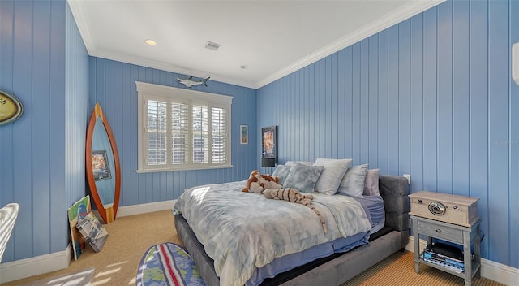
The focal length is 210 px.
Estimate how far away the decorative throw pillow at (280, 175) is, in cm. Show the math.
Opposite edges: (289, 165), (280, 184)
Real size ≈ 31.3 cm
Apparent size = √((289 − 280)² + (184 − 165)²) = 21 px
Distance from the camera = focal length × real size / apparent size = 210 × 31.3 / 21 = 313.0 cm
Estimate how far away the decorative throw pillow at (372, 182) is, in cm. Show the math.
Opposite edges: (371, 169), (371, 195)
Real size ≈ 31.5 cm
Apparent size = 195 − 169 = 26 px
Distance from the camera = focal length × real size / apparent size = 210 × 31.5 / 26 = 254.4 cm
